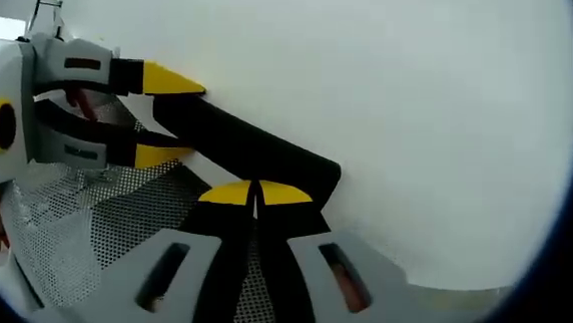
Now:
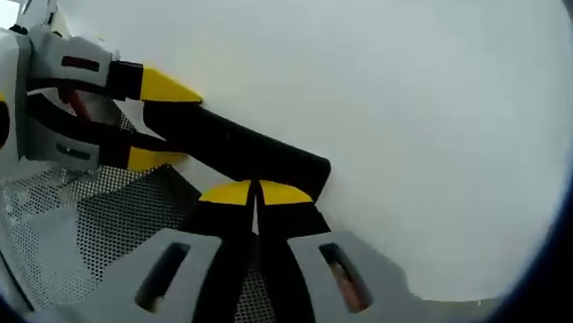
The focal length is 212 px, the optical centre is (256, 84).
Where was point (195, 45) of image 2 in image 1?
[197, 45]
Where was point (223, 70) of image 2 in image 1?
[226, 68]
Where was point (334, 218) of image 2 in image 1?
[347, 217]
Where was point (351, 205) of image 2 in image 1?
[364, 203]
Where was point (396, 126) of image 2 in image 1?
[409, 118]
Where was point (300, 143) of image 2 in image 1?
[308, 141]
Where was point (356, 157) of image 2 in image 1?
[368, 153]
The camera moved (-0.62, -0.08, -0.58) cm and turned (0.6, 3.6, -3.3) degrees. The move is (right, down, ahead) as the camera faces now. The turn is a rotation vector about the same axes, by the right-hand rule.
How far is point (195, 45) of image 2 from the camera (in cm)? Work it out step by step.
In image 1: (197, 45)
Lens distortion: small
Without the rotation = (197, 45) rotated by (-0.6, -3.6, 3.3) degrees = (185, 43)
Disparity in x = 185 - 195 = -10 px
Pixels from centre = 185 - 256 = -71 px
Depth = (focal length · move right - pixels from centre · move ahead) / disparity = (212 · (-0.62) - (-71) · (-0.58)) / (-10) = (-131.44 - 41.18) / (-10) = -172.62 / (-10) = 17.3 cm
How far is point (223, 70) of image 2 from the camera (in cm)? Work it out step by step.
In image 1: (226, 68)
Lens distortion: small
Without the rotation = (226, 68) rotated by (-0.6, -3.6, 3.3) degrees = (213, 68)
Disparity in x = 213 - 223 = -10 px
Pixels from centre = 213 - 256 = -43 px
Depth = (focal length · move right - pixels from centre · move ahead) / disparity = (212 · (-0.62) - (-43) · (-0.58)) / (-10) = (-131.44 - 24.94) / (-10) = -156.38 / (-10) = 15.6 cm
